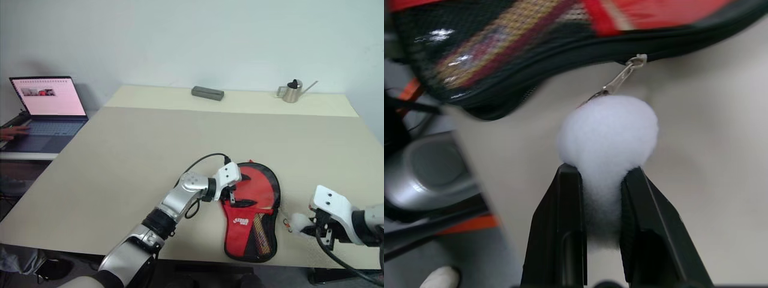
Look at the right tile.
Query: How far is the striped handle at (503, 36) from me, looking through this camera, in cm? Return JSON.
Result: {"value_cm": 14.6}
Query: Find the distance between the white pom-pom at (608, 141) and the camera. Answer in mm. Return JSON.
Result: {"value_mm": 74}
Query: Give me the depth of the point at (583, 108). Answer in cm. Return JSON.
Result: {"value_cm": 8.2}
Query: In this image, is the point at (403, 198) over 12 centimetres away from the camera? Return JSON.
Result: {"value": true}
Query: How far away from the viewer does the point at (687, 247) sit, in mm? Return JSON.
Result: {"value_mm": 60}
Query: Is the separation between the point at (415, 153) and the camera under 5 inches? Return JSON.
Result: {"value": false}
